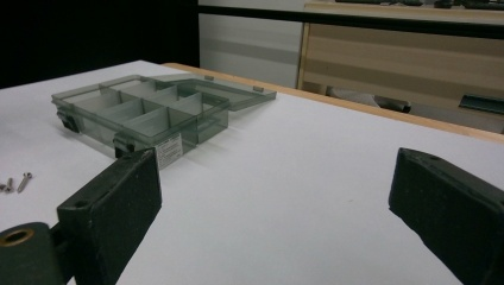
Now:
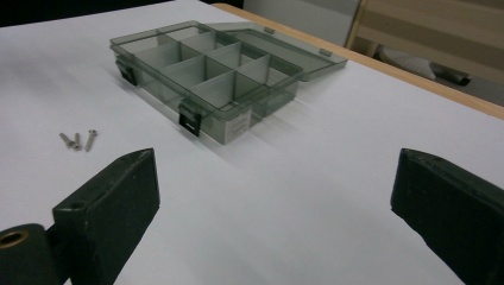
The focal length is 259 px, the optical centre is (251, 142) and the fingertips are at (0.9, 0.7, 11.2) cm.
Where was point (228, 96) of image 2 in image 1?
[164, 129]
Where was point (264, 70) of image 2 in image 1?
[198, 106]
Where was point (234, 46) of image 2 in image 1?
[170, 90]
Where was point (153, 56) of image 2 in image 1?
[94, 105]
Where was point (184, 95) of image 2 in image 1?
[118, 130]
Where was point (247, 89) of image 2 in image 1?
[180, 121]
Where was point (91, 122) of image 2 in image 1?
[27, 167]
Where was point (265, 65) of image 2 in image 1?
[199, 102]
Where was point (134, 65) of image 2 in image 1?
[74, 113]
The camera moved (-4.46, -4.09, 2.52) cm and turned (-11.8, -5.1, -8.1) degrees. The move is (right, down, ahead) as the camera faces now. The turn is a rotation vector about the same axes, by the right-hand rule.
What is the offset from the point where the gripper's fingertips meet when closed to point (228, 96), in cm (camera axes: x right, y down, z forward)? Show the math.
In image 1: (164, 129)
Lens distortion: small
Corrected for the turn = (164, 129) rotated by (11.8, 5.1, 8.1) degrees = (193, 65)
Disparity in x = 193 - 228 = -35 px
Pixels from centre = 193 - 251 = -58 px
Depth = (focal length * move right - pixels from centre * move ahead) / disparity = (259 * (-4.46) - (-58) * 2.52) / (-35) = (-1155.14 - (-146.16)) / (-35) = -1008.98 / (-35) = 28.8 cm
Right of the camera = (x - centre x) * depth / focal length = (228 - 251) * 28.8 / 259 = -2.6 cm
Down from the camera = (y - centre y) * depth / focal length = (96 - 142) * 28.8 / 259 = -5.1 cm
Offset = (right, down, depth) - fingertips = (-2.6, -5.1, 28.8) - (0.9, 0.7, 11.2) = (-3.5, -5.8, 17.6) cm
Between the fingers? no
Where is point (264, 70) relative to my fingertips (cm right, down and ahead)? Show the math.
In image 1: (198, 106)
Lens distortion: small
Corrected for the turn = (198, 106) rotated by (11.8, 5.1, 8.1) degrees = (229, 44)
Disparity in x = 229 - 264 = -35 px
Pixels from centre = 229 - 251 = -22 px
Depth = (focal length * move right - pixels from centre * move ahead) / disparity = (259 * (-4.46) - (-22) * 2.52) / (-35) = (-1155.14 - (-55.44)) / (-35) = -1099.7 / (-35) = 31.4 cm
Right of the camera = (x - centre x) * depth / focal length = (264 - 251) * 31.4 / 259 = 1.6 cm
Down from the camera = (y - centre y) * depth / focal length = (70 - 142) * 31.4 / 259 = -8.7 cm
Offset = (right, down, depth) - fingertips = (1.6, -8.7, 31.4) - (0.9, 0.7, 11.2) = (0.7, -9.4, 20.2) cm
Between the fingers? no
